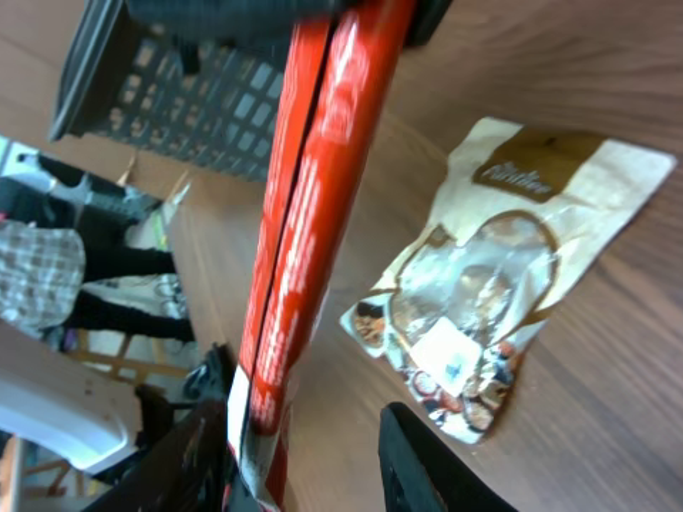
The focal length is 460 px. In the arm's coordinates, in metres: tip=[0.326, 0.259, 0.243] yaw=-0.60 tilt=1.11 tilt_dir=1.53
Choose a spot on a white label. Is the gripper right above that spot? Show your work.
White label: at (446, 353)
Where the gripper would land: (646, 453)
Gap right in the image ≈ -0.099 m
Gap up in the image ≈ 0.067 m
Image right, in the arm's axes = (cos(yaw), sin(yaw)) = (cos(-0.60), sin(-0.60)) = (0.825, -0.565)
Image up, in the arm's axes = (-sin(yaw), cos(yaw)) = (0.565, 0.825)
Move = gap right × image right + gap up × image up = -0.099 × (0.825, -0.565) + 0.067 × (0.565, 0.825) = (-0.044, 0.111) m
Goal = tip + move = (0.326, 0.259) + (-0.044, 0.111) = (0.282, 0.370) m
Distance to move = √((-0.044)² + 0.111²) = 0.119 m
Lined up (within 0.02 m)? 0.119 ≥ 0.02, so no
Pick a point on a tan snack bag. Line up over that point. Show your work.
Tan snack bag: at (544, 191)
Where the gripper would land: (646, 453)
Gap right in the image ≈ -0.013 m
Gap up in the image ≈ 0.163 m
Image right, in the arm's axes = (cos(yaw), sin(yaw)) = (cos(-0.60), sin(-0.60)) = (0.825, -0.565)
Image up, in the arm's axes = (-sin(yaw), cos(yaw)) = (0.565, 0.825)
Move = gap right × image right + gap up × image up = -0.013 × (0.825, -0.565) + 0.163 × (0.565, 0.825) = (0.081, 0.142) m
Goal = tip + move = (0.326, 0.259) + (0.081, 0.142) = (0.407, 0.401) m
Distance to move = √(0.081² + 0.142²) = 0.163 m
Already lined up (within 0.02 m)? 0.163 ≥ 0.02, so no
